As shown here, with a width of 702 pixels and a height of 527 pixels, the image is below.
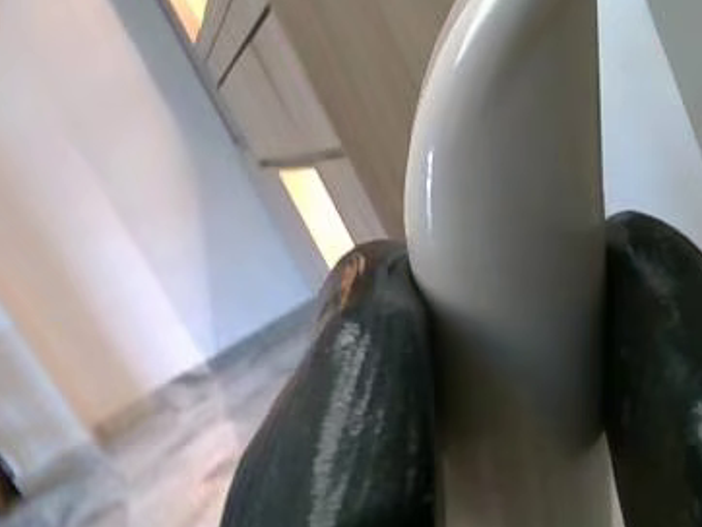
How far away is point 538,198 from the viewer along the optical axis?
2.89 inches

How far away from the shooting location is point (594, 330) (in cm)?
8.1

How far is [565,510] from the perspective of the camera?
9.2cm

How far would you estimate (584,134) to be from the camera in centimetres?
7.4

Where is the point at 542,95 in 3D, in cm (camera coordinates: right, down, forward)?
(1.7, -1.5, 7.0)

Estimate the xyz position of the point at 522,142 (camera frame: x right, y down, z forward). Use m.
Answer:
(0.016, -0.011, 0.071)

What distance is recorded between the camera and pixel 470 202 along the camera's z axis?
7.4 cm

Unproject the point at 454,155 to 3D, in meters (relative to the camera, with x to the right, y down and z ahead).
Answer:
(0.010, -0.010, 0.073)

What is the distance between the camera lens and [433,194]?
0.250 feet

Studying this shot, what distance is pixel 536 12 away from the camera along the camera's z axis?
0.219 ft

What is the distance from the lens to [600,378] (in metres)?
0.083

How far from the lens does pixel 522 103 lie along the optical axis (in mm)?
70
